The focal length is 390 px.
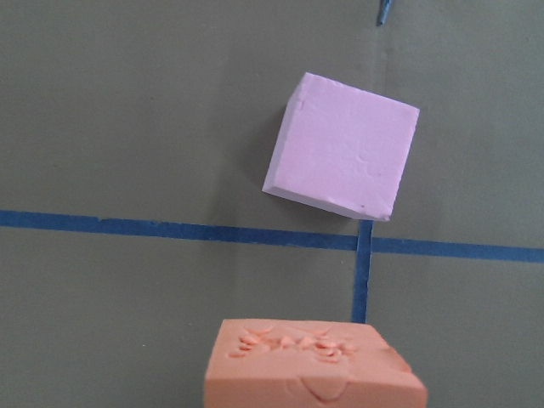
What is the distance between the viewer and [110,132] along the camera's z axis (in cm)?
23.8

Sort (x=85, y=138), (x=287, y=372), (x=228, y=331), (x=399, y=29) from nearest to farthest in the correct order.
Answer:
(x=287, y=372), (x=228, y=331), (x=85, y=138), (x=399, y=29)

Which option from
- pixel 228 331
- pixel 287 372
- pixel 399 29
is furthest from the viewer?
pixel 399 29

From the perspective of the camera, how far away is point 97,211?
0.779 ft

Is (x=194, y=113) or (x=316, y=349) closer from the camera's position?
(x=316, y=349)

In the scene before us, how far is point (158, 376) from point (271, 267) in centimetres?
9.6

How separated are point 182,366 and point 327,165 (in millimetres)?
152

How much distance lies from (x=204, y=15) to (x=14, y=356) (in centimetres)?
23.5

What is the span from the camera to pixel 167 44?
0.796 feet

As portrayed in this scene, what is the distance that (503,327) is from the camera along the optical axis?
0.874 feet

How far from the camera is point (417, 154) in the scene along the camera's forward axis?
0.260m

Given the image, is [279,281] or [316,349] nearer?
[316,349]

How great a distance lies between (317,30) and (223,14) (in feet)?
0.197

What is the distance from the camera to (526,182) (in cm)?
26.9

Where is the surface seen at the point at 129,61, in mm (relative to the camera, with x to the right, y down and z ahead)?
(-87, -88, 240)

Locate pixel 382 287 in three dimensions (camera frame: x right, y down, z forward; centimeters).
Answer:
(7.2, 5.3, 25.7)

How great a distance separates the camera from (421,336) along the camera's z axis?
260mm

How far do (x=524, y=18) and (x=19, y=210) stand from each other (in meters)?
0.350

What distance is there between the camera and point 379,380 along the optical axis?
10.7 centimetres

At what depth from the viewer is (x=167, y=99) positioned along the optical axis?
0.242 m

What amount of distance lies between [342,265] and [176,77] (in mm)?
158

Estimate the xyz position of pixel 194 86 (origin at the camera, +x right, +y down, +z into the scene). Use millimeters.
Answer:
(-48, -74, 244)
